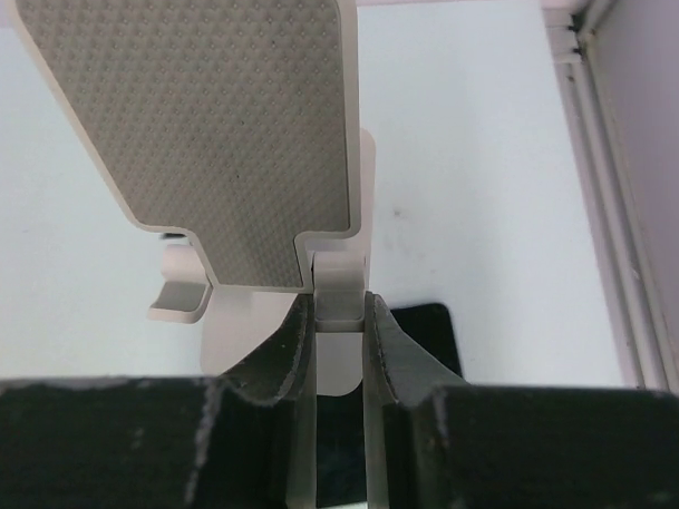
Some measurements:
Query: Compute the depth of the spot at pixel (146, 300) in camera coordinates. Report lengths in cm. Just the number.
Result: 37.6
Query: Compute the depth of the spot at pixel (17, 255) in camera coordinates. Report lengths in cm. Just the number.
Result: 39.1
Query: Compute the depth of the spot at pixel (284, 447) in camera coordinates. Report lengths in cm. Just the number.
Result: 5.6
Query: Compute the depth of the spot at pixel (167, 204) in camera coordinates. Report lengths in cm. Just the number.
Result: 11.3
